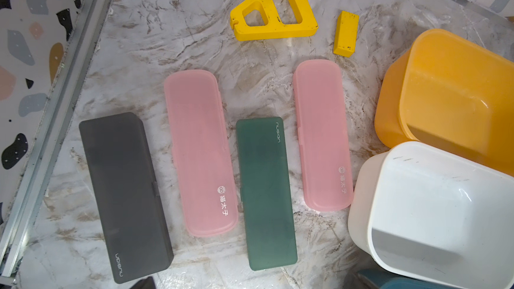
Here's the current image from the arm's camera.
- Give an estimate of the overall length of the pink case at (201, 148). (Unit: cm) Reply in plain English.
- The span of the pink case at (201, 148) along its longest direction is 21.7 cm.
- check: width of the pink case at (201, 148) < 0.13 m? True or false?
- True.
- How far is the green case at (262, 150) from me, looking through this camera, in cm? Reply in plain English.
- Seen from the camera, the green case at (262, 150) lies at a depth of 28.0 cm.
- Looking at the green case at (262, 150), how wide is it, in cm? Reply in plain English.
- The physical width of the green case at (262, 150) comes out to 7.0 cm.
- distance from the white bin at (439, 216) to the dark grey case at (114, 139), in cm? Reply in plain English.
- The segment joining the white bin at (439, 216) and the dark grey case at (114, 139) has a length of 50.9 cm.
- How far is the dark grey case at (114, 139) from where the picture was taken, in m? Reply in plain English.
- The distance from the camera to the dark grey case at (114, 139) is 0.251 m.
